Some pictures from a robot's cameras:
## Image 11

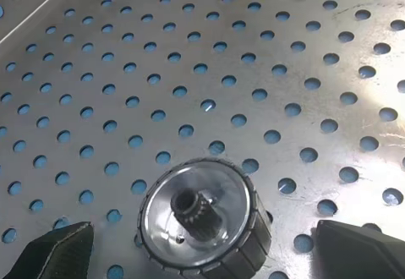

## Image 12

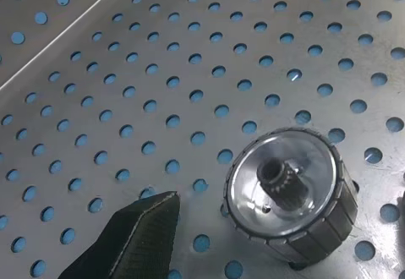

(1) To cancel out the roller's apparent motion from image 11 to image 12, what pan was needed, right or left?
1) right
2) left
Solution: 1
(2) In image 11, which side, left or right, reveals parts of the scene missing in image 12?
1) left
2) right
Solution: 2
